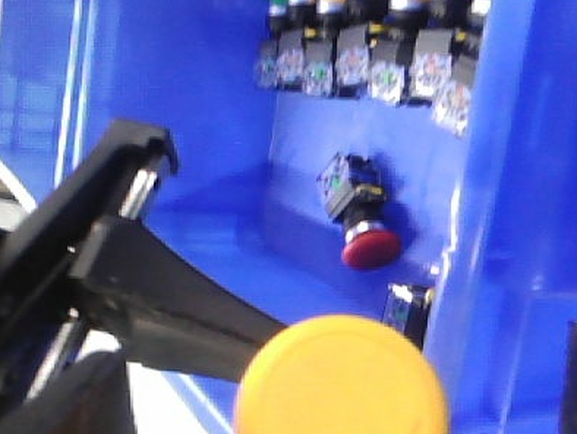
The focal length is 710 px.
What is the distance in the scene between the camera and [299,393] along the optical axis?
128 mm

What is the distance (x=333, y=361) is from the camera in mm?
130

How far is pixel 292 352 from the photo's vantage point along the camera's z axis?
0.130 meters

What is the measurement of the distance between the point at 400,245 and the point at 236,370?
0.972 feet

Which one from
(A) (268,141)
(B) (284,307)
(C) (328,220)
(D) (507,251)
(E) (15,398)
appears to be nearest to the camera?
(E) (15,398)

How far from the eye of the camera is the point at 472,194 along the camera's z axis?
0.193 m

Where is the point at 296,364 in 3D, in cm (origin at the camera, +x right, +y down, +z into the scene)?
(0.2, 2.6, 13.0)

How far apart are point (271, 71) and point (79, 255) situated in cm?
43.5

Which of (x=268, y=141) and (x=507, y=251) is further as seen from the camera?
(x=268, y=141)

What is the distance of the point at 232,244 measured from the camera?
2.035ft

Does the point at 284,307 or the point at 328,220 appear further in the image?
the point at 328,220

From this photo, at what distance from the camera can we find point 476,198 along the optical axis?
19.2 centimetres

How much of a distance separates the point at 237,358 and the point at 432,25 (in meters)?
0.300

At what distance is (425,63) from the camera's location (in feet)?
1.368

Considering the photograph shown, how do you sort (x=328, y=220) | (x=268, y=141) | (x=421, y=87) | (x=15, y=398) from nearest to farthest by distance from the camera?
(x=15, y=398) < (x=421, y=87) < (x=328, y=220) < (x=268, y=141)

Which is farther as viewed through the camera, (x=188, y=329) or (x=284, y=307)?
(x=284, y=307)

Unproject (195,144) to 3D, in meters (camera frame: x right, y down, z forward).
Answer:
(-0.075, -0.059, 0.591)

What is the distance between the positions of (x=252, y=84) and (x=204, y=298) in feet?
1.479

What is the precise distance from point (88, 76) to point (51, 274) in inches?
15.32

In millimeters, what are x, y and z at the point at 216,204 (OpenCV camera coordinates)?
(-61, -11, 609)

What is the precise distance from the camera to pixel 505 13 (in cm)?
18.8

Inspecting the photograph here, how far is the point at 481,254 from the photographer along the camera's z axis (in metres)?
0.191

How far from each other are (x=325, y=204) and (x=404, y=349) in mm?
373
